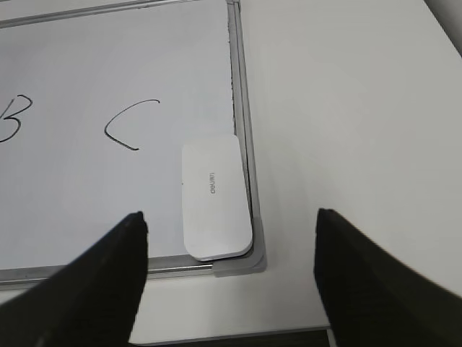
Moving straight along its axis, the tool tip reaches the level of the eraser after 19.5 centimeters.
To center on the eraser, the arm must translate left.
